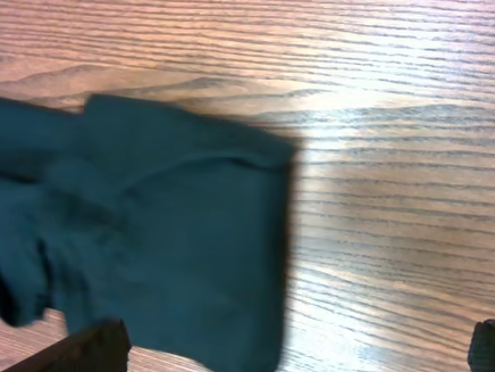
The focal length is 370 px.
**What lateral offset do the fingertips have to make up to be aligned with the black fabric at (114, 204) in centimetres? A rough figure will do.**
Left: 15 cm.

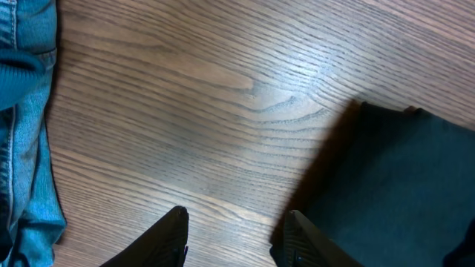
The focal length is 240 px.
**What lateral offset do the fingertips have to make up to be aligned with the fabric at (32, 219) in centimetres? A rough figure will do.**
Left: 20 cm.

